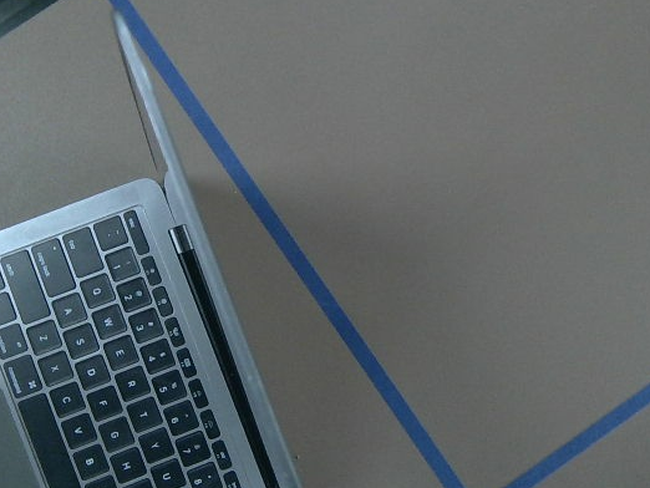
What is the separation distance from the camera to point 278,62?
357 mm

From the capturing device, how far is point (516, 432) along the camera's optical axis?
0.359 metres

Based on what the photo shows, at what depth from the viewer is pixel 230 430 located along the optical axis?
0.337m

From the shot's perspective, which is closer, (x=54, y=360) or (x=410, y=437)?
(x=54, y=360)

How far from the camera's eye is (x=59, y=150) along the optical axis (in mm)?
348

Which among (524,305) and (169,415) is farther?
(524,305)

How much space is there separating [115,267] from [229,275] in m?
0.067

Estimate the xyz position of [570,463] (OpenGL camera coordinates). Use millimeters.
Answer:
(151, -135, -360)

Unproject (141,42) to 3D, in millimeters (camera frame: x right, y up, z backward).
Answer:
(-114, 124, -354)

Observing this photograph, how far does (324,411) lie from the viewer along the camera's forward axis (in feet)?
1.159

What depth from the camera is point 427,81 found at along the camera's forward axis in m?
0.362

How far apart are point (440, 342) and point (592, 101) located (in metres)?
0.179

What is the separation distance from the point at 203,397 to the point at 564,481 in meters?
0.227

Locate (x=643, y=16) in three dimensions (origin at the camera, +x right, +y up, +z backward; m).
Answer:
(0.202, 0.144, -0.371)

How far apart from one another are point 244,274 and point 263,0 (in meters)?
0.171

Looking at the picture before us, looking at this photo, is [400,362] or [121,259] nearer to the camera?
[121,259]

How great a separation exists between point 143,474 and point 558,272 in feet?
0.905

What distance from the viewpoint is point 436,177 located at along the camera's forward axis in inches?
14.21

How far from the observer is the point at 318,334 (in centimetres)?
35.5

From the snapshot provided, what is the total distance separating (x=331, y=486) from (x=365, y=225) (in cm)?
16.0

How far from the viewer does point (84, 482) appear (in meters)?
0.323
